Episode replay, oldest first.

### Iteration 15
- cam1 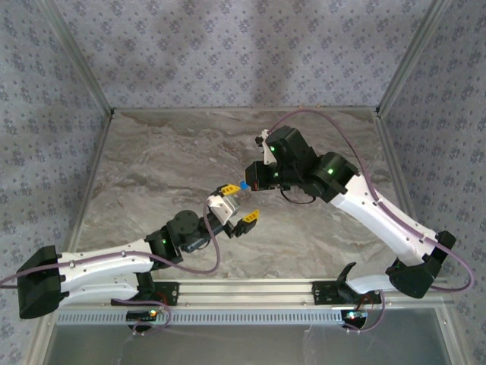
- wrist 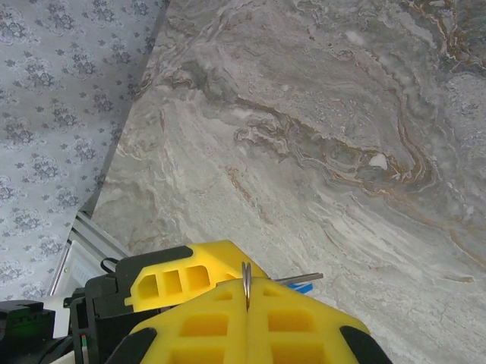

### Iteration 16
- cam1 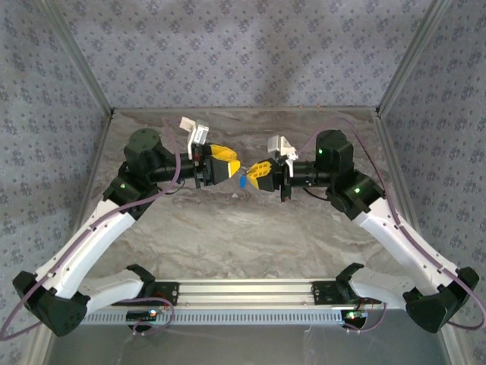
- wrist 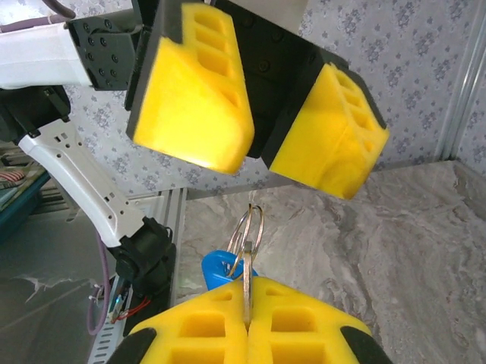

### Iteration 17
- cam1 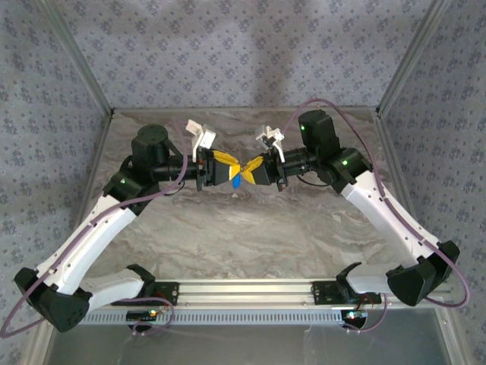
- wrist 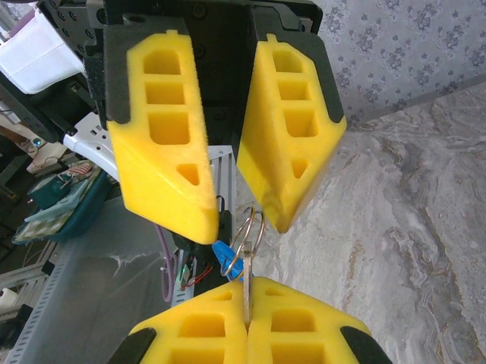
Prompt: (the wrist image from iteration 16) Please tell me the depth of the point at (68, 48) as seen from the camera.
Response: 10.0in

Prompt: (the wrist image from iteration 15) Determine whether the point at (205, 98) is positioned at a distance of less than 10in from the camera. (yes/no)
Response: no

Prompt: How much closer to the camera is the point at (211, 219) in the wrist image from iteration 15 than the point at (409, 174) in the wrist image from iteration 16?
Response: 10.7in

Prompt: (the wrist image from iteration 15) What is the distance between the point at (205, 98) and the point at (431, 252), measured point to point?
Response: 16.5in

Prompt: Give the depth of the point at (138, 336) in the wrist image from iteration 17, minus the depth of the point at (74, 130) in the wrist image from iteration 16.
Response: -13.9in

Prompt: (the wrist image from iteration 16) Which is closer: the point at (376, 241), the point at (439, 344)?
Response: the point at (439, 344)

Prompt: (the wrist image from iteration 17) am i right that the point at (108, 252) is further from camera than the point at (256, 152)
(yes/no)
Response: yes

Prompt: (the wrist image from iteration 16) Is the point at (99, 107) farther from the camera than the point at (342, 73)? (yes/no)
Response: yes

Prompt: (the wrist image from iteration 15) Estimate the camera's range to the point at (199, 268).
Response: 5.6in

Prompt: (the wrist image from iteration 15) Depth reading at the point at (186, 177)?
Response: 20.8in

